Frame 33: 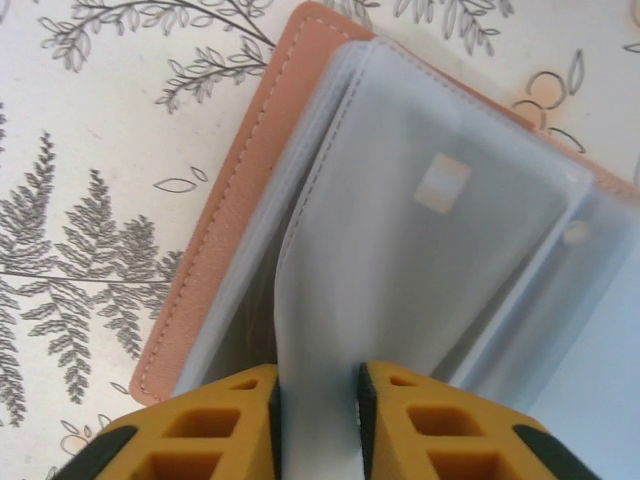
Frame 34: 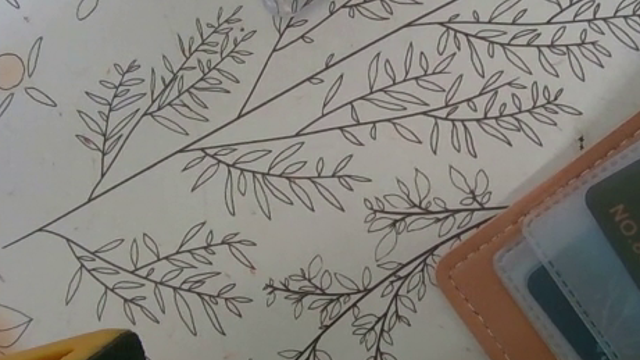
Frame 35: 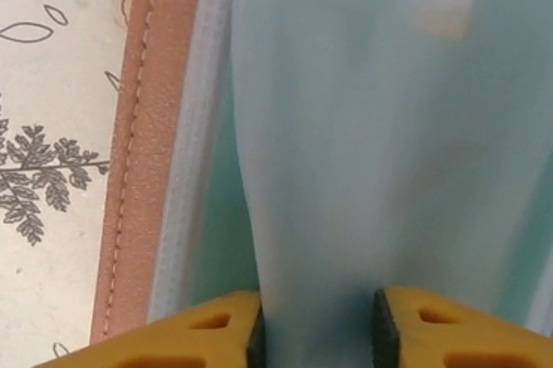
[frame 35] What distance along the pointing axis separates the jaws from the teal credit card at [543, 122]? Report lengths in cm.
1.5 centimetres
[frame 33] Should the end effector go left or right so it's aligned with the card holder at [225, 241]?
Left
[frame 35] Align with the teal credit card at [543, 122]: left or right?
Right
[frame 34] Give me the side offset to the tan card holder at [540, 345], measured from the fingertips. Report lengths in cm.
Right by 2.6 centimetres
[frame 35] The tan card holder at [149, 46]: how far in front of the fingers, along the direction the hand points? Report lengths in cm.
2.1 centimetres
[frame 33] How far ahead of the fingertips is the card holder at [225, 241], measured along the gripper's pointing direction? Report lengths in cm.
1.3 centimetres
